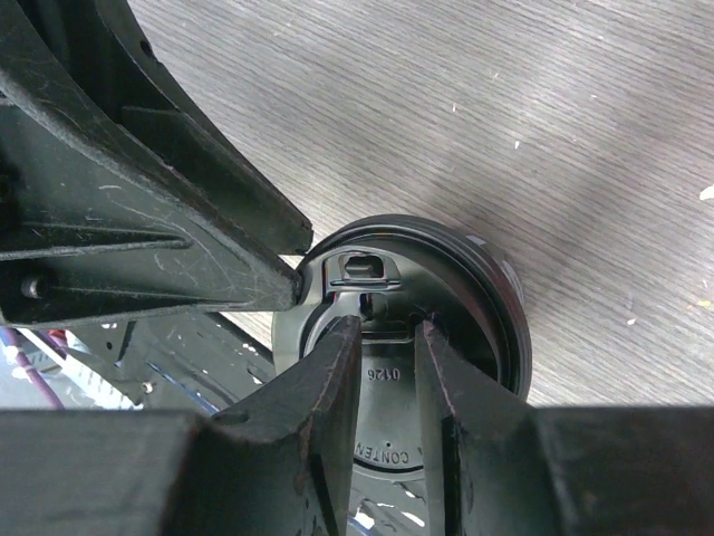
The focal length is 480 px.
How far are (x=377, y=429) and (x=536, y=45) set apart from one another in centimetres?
17.3

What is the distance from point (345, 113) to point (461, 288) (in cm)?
14.8

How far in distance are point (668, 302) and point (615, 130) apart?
0.255 feet

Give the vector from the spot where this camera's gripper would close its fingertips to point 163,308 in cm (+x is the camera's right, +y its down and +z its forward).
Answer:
(-6.7, -0.8, 0.0)

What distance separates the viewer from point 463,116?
225 millimetres

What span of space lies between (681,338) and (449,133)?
0.14m

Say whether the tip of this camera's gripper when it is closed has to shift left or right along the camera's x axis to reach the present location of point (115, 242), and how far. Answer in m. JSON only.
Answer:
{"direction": "left", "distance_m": 0.075}

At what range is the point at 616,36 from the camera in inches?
7.50

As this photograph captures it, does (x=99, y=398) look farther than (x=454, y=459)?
Yes

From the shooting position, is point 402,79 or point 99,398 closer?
point 402,79

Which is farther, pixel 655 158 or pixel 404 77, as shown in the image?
pixel 404 77

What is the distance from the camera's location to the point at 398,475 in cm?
15.3

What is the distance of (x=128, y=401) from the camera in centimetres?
36.9

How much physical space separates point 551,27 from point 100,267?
0.20 metres

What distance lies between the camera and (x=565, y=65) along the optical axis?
20.1 centimetres

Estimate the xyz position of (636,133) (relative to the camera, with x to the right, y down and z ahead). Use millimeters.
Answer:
(117, -57, 193)

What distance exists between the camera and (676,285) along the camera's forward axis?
19.5 centimetres

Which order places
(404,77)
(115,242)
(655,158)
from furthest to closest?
(404,77) > (655,158) > (115,242)

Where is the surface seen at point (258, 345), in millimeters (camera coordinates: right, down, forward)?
(-61, 49, 308)

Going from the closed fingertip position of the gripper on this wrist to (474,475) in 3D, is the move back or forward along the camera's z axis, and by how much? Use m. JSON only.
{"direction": "back", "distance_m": 0.101}

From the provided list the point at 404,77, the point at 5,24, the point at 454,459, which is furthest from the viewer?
the point at 404,77

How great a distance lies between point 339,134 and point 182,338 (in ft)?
0.59

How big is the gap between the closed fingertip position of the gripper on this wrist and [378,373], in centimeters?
1.3

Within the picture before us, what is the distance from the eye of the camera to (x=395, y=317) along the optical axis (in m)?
0.14

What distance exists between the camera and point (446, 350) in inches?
4.57

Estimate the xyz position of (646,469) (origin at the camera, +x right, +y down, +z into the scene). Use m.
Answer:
(0.019, 0.013, 0.030)

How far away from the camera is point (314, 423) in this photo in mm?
74
